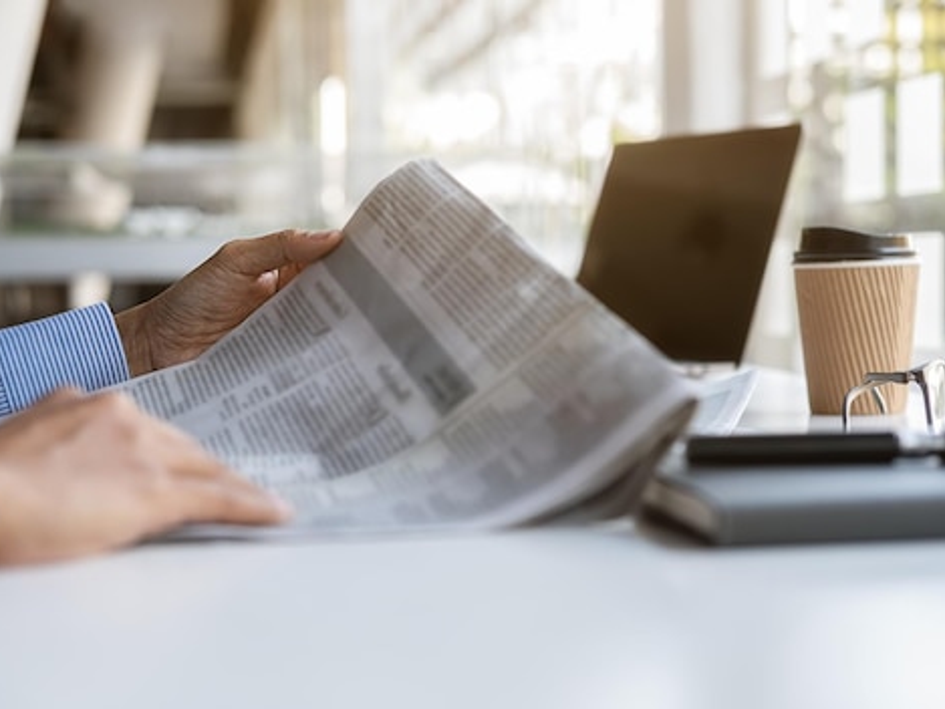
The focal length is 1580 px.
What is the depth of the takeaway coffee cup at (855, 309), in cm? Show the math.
Endpoints: (858, 231), (858, 415)
Physical size ≈ 13.6 cm
Apparent size = 415 − 231 = 184 px
Depth = focal length × physical size ÷ apparent size = 1580 × 13.6 ÷ 184 = 116.8 cm
